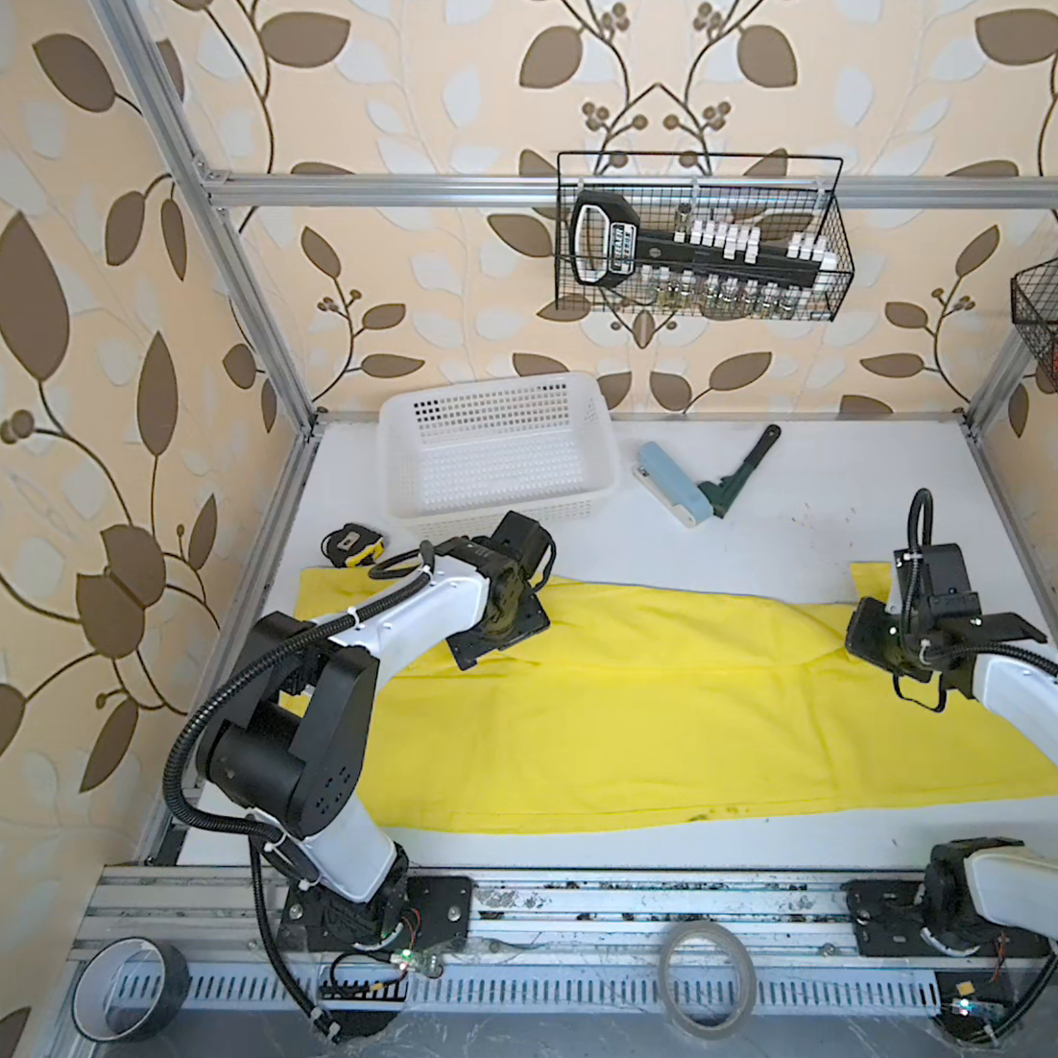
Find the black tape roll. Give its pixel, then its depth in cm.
(174, 988), 72.2 cm
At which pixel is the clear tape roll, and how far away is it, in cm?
(681, 1019), 66.4 cm
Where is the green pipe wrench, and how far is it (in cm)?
(723, 492), 110.9 cm
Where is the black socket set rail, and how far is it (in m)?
(609, 243), 0.866 m
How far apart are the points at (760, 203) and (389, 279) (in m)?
0.55
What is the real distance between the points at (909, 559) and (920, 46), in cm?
59.6
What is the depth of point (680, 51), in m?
0.82
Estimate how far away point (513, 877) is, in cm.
78.7
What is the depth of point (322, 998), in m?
0.72
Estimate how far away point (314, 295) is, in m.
1.09
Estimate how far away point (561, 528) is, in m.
1.05
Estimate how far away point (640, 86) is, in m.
0.85
